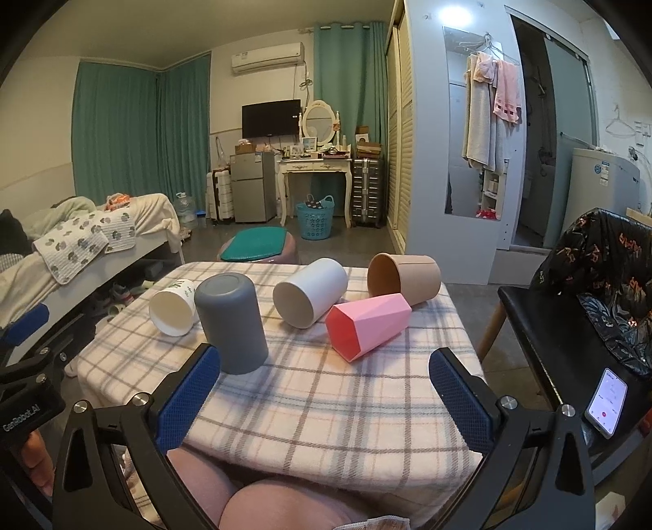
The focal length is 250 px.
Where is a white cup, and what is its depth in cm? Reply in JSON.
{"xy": [309, 297], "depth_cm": 30.6}
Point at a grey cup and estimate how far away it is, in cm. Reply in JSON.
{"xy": [231, 321], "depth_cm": 23.3}
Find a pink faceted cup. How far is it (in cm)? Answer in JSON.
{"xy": [366, 326], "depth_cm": 26.0}
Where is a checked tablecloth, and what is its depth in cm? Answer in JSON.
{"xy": [334, 391], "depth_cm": 24.1}
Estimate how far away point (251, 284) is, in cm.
25.4
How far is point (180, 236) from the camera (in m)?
1.63
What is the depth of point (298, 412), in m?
0.22
